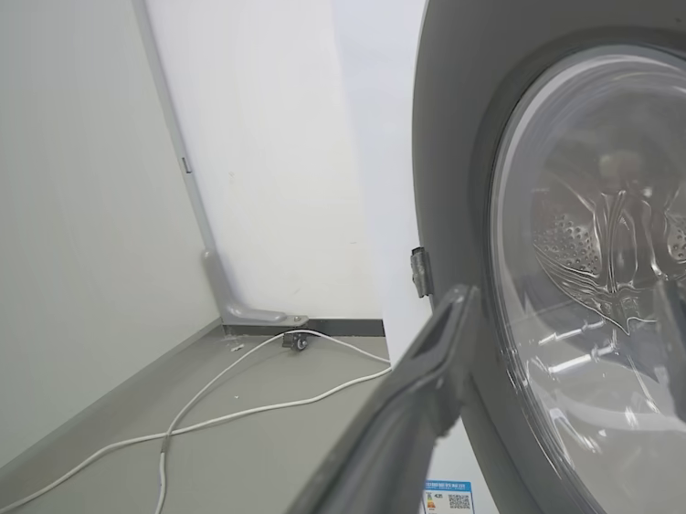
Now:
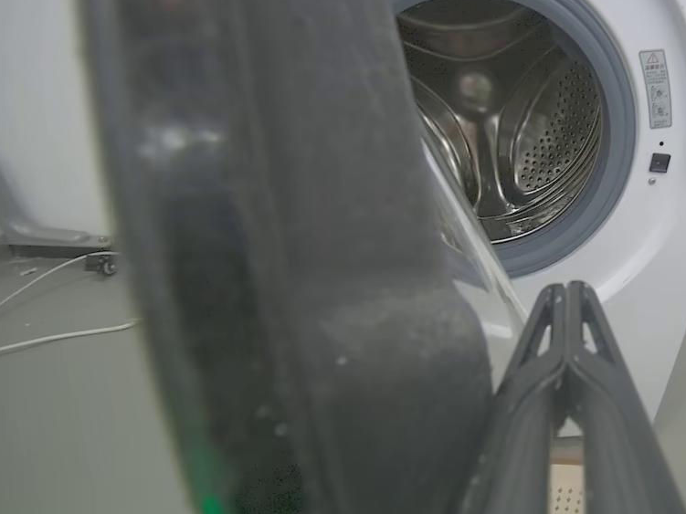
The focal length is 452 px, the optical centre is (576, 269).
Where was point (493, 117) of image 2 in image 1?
[645, 190]
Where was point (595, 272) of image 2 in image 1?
out of view
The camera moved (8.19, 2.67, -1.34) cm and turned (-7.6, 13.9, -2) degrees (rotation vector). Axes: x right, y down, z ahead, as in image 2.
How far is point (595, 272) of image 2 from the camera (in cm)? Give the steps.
Same point in image 1: out of view, so can't triangulate
Estimated depth ≈ 57.8 cm
